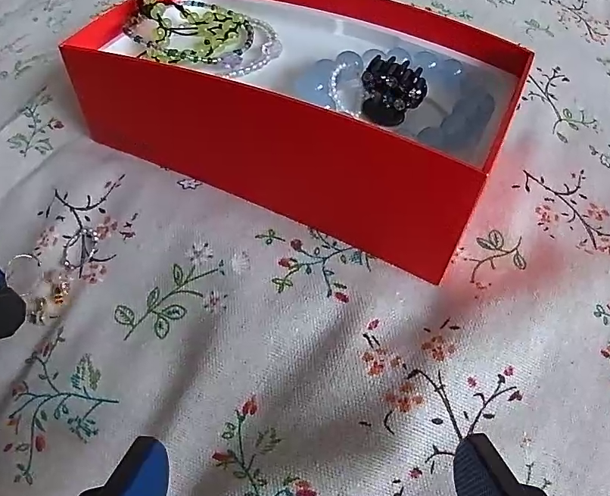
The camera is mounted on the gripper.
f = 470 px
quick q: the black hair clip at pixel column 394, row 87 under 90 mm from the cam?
nope
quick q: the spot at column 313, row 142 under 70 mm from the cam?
nope
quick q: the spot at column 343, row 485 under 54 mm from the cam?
nope
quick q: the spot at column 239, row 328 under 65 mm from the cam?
nope
